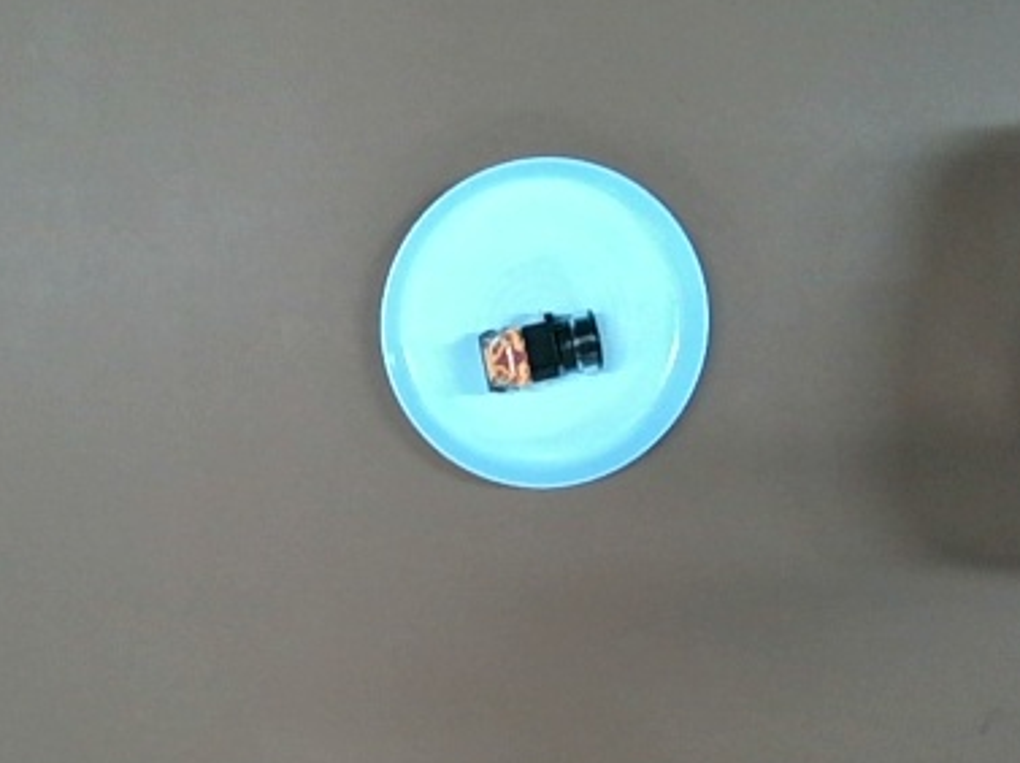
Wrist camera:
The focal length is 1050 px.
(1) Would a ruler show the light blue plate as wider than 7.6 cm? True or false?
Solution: true
